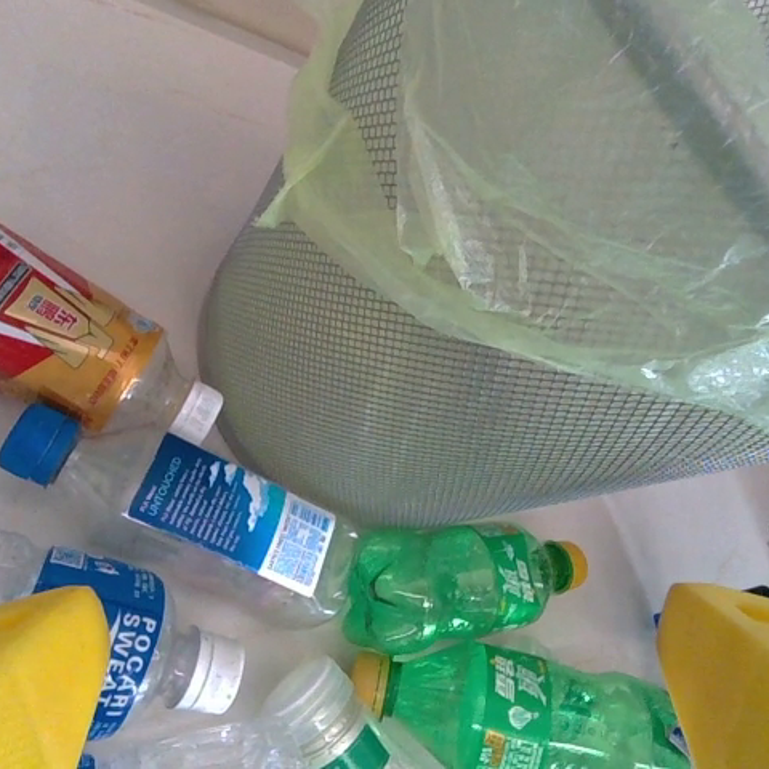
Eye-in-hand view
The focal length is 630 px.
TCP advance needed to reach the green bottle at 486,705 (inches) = 5
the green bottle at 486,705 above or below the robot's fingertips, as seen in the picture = below
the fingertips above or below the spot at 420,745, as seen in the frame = above
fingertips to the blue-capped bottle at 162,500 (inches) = 7
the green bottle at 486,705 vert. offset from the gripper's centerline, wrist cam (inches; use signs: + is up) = -8
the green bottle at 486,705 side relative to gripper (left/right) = right
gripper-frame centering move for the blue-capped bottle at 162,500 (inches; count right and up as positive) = (-3, -3)
